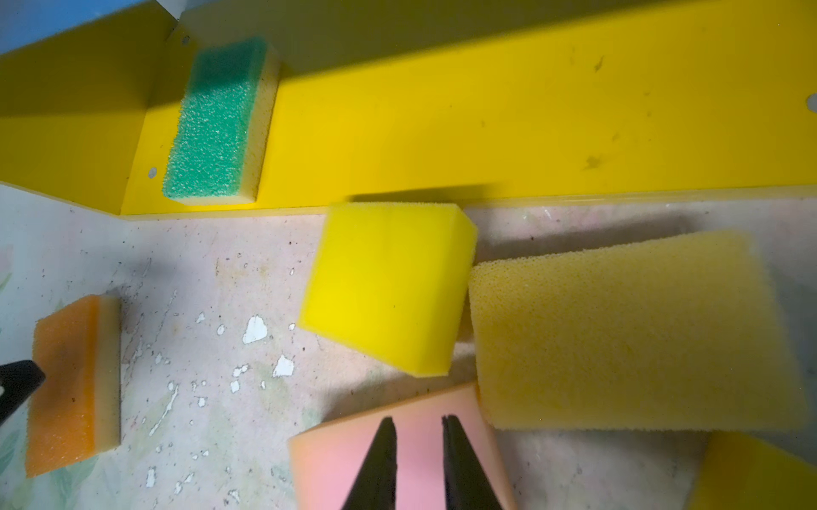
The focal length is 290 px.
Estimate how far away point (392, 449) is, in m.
0.081
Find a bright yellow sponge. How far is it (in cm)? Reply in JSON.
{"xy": [384, 300], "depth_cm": 13.9}
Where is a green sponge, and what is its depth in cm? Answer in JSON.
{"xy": [219, 144], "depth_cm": 20.3}
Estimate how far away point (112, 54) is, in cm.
24.3
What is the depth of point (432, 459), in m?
0.128
